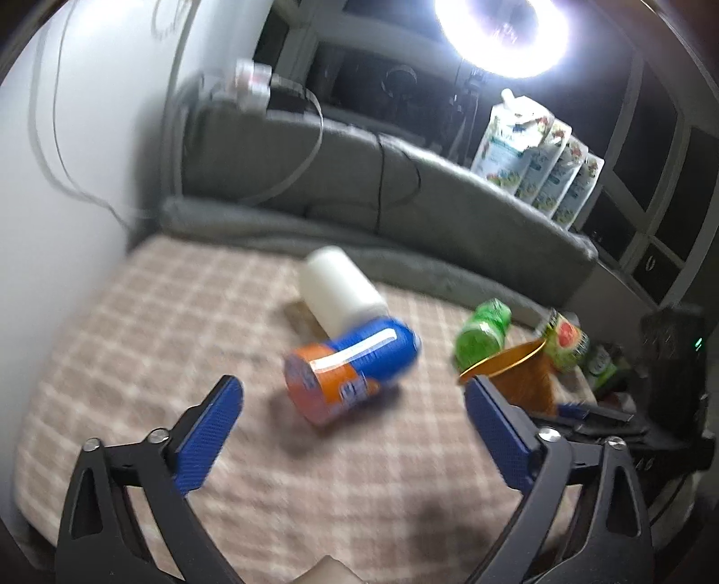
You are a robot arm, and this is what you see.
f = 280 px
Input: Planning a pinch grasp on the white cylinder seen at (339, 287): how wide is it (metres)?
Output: 0.068
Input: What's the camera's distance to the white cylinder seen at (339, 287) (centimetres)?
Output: 27.3
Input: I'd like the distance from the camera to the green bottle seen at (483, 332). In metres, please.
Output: 0.302
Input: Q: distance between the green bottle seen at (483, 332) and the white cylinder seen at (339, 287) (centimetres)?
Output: 17.8
